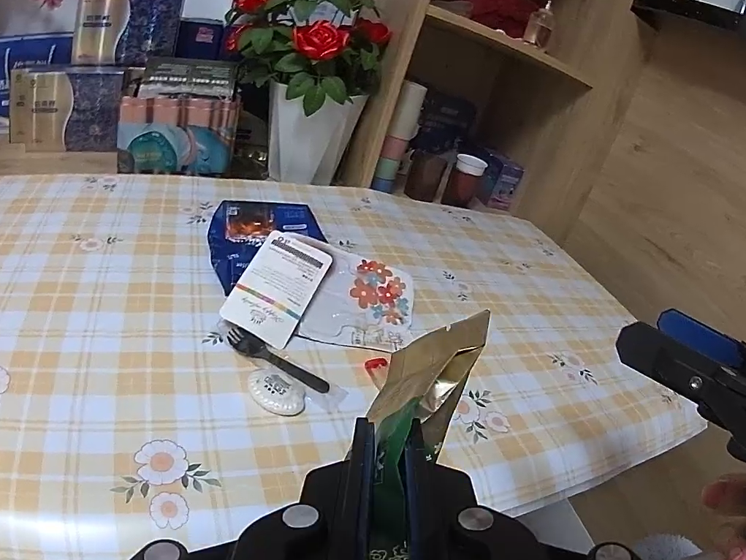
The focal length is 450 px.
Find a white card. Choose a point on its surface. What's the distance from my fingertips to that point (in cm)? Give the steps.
Where the fingertips would meet: at (384, 431), depth ≈ 13.1 cm
White card: at (268, 301), depth ≈ 40.7 cm
Ahead = object depth − fingertip depth = 40.7 − 13.1 = 27.6 cm
Right of the fingertips ≈ -10.7 cm
Down from the fingertips ≈ -4.6 cm
Straight-line distance = √(ahead² + right² + down²) = √(27.6² + (-10.7)² + (-4.6)²) = 30.0 cm
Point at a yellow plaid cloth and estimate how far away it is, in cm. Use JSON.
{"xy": [24, 354], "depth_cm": 29.3}
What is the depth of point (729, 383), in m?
0.128
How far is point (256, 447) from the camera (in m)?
0.314
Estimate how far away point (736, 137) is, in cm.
59.9
